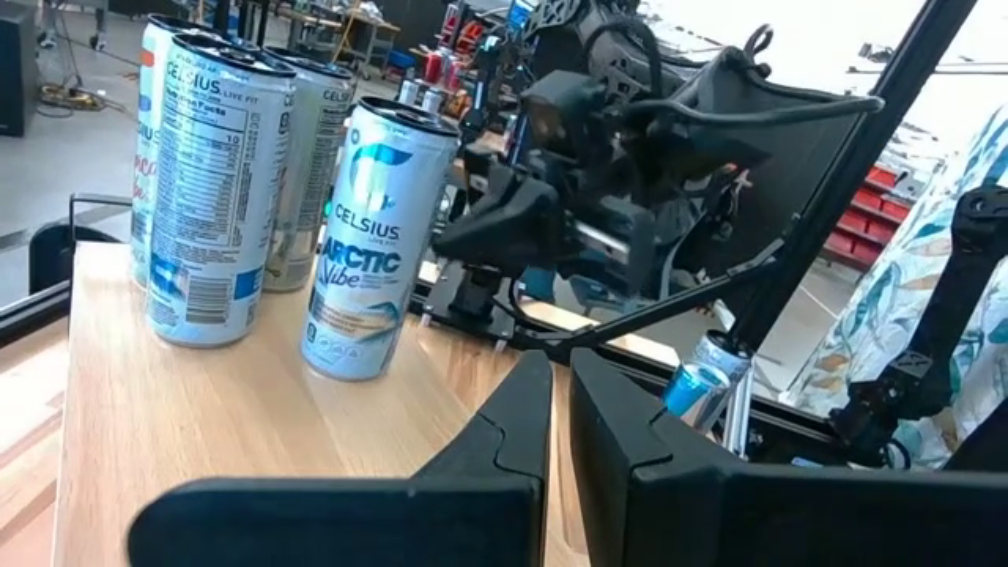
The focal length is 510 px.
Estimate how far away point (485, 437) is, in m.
0.067
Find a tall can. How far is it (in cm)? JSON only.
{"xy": [151, 73], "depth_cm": 26.7}
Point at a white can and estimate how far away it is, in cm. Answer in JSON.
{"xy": [323, 84], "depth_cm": 30.8}
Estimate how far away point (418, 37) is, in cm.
522.4
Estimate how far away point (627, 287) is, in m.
0.302
